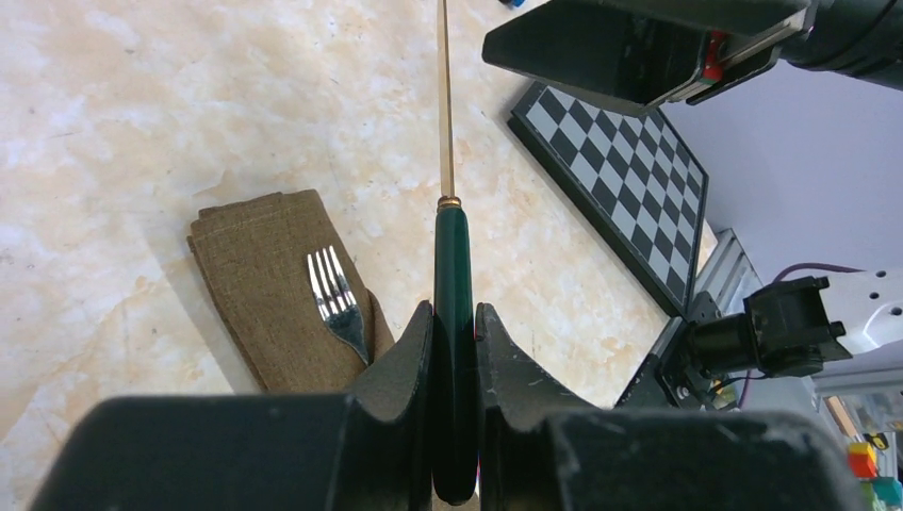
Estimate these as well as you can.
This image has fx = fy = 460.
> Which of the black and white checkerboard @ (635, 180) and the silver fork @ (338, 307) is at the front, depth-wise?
the silver fork
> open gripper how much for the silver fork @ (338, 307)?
23 mm
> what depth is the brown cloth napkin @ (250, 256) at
240 mm
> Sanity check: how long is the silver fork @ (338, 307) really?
65 mm
